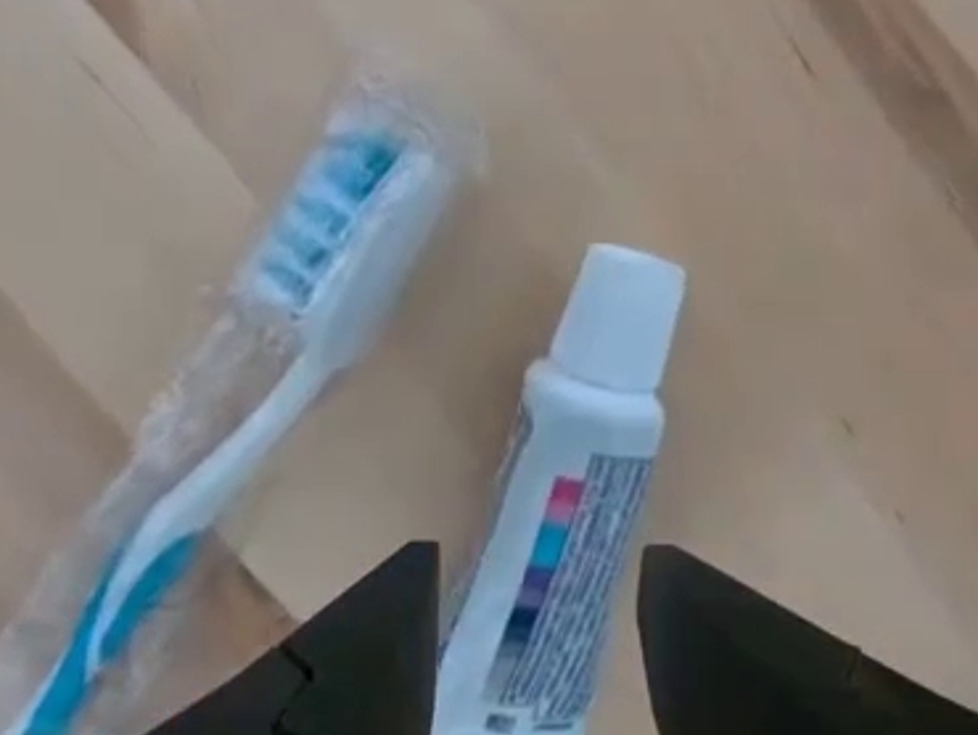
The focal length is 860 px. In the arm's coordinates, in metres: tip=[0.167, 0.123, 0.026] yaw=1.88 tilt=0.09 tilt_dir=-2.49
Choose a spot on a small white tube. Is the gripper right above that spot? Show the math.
Small white tube: pixel (566, 530)
Going straight down, the gripper lands at: (551, 515)
Error right in the image ≈ 0.003 m
Error up in the image ≈ -0.002 m
Image right, in the arm's axes = (cos(yaw), sin(yaw)) = (cos(1.88), sin(1.88)) = (-0.304, 0.953)
Image up, in the arm's axes = (-sin(yaw), cos(yaw)) = (-0.953, -0.304)
Move = error right · image right + error up · image up = 0.003 · (-0.304, 0.953) + (-0.002) · (-0.953, -0.304) = (0.001, 0.003) m
New position = tip + move = (0.167, 0.123) + (0.001, 0.003) = (0.168, 0.126) m
Length of the move = √(0.001² + 0.003²) = 0.003 m
Lined up (within 0.02 m)? 0.003 < 0.02, so yes
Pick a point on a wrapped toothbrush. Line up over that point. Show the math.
Wrapped toothbrush: pixel (231, 477)
Going straight down, the gripper lands at: (551, 515)
Error right in the image ≈ -0.052 m
Error up in the image ≈ 0.003 m
Image right, in the arm's axes = (cos(yaw), sin(yaw)) = (cos(1.88), sin(1.88)) = (-0.304, 0.953)
Image up, in the arm's axes = (-sin(yaw), cos(yaw)) = (-0.953, -0.304)
Move = error right · image right + error up · image up = -0.052 · (-0.304, 0.953) + 0.003 · (-0.953, -0.304) = (0.013, -0.050) m
New position = tip + move = (0.167, 0.123) + (0.013, -0.050) = (0.180, 0.073) m
Length of the move = √(0.013² + (-0.050)²) = 0.052 m
Already lined up (within 0.02 m)? 0.052 ≥ 0.02, so no
